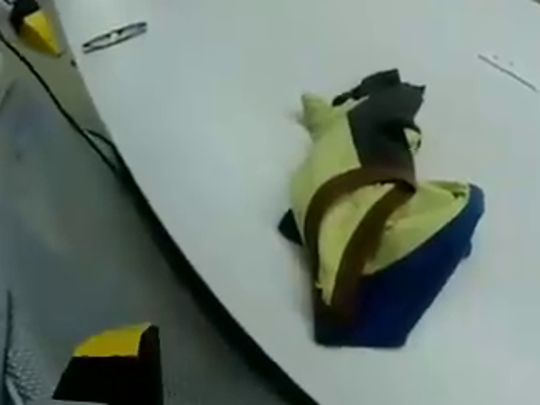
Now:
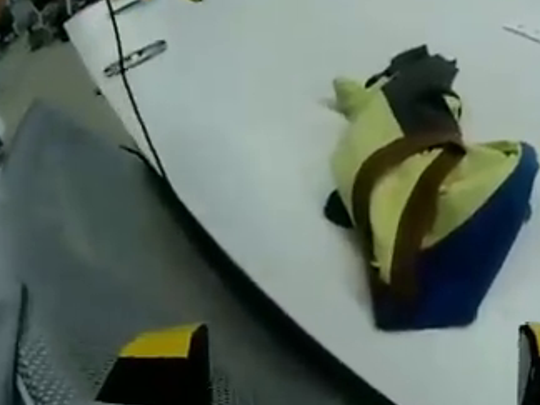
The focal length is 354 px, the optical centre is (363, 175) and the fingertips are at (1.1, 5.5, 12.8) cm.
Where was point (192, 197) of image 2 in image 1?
[154, 194]
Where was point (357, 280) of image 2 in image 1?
[302, 295]
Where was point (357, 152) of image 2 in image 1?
[315, 175]
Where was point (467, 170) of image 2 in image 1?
[414, 208]
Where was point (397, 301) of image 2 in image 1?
[335, 320]
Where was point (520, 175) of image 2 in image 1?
[465, 218]
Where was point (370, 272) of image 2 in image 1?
[314, 291]
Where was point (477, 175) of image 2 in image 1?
[423, 214]
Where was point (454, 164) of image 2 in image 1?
[403, 200]
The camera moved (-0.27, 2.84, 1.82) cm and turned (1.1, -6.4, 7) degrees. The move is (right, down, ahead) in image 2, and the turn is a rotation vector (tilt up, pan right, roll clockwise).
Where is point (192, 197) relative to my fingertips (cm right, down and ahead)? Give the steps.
Match in image 1: (154, 194)
Lens distortion: too large to triangulate
Depth by eye ≈ 32.1 cm
Right of the camera ≈ -17.0 cm
Down from the camera ≈ 2.2 cm
Offset = (right, down, depth) - fingertips = (-17.0, 2.2, 32.1) - (1.1, 5.5, 12.8) = (-18.1, -3.3, 19.3) cm
Between the fingers? no
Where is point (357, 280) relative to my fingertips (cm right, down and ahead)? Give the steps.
Match in image 1: (302, 295)
Lens distortion: too large to triangulate
Depth by eye ≈ 25.8 cm
Right of the camera ≈ -0.5 cm
Down from the camera ≈ 7.9 cm
Offset = (right, down, depth) - fingertips = (-0.5, 7.9, 25.8) - (1.1, 5.5, 12.8) = (-1.6, 2.4, 13.0) cm
Between the fingers? no
